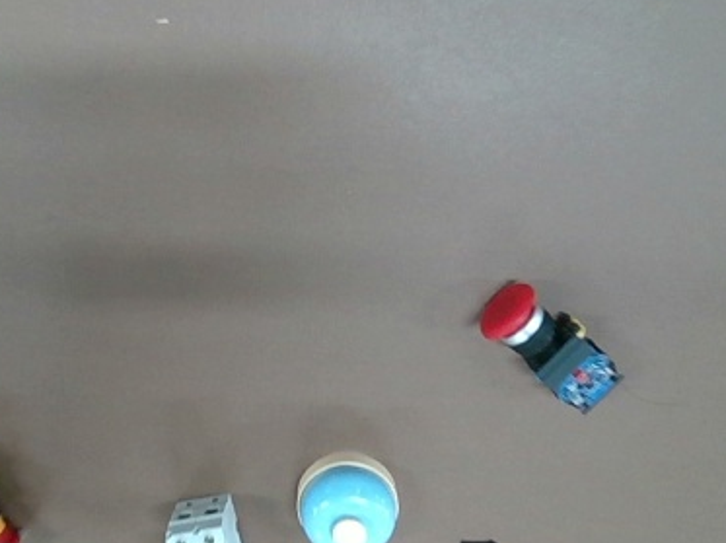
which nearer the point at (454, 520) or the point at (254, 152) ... The point at (254, 152)
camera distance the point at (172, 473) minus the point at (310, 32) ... 6 cm
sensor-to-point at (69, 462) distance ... 47 cm
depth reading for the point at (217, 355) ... 45 cm
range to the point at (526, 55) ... 42 cm
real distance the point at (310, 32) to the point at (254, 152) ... 7 cm
